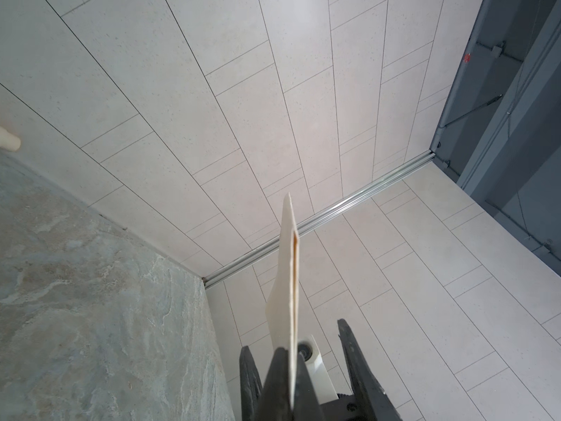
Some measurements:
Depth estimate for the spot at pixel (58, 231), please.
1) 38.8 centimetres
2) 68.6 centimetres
1
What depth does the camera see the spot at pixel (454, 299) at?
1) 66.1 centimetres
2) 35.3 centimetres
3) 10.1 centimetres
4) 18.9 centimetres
1
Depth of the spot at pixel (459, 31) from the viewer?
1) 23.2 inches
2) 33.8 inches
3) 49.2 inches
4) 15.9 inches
1
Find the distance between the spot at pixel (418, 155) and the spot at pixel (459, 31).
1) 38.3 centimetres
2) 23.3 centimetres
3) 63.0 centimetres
1
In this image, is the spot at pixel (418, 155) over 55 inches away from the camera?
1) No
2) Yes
1
